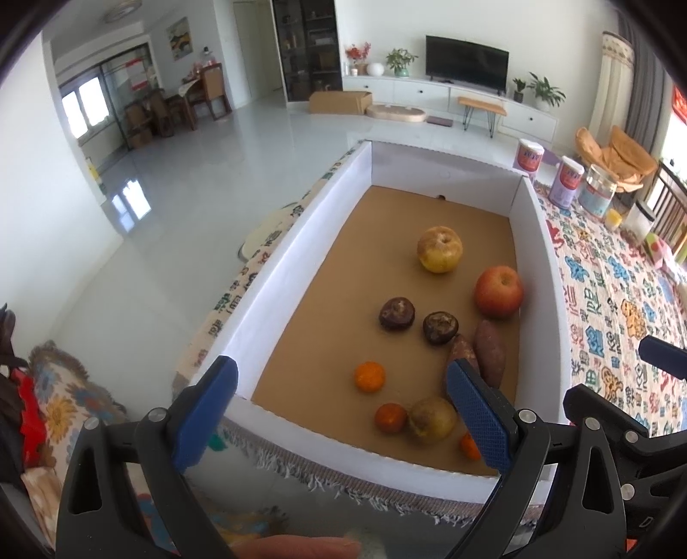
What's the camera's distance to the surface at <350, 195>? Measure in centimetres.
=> roughly 41.6 cm
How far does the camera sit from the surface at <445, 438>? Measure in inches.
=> roughly 8.8 in
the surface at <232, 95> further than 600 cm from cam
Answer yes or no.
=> no
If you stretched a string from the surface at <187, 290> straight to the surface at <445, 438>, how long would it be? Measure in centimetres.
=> roughly 128.3 cm
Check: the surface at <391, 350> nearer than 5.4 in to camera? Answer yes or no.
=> no
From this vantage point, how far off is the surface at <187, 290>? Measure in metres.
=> roughly 1.164 m
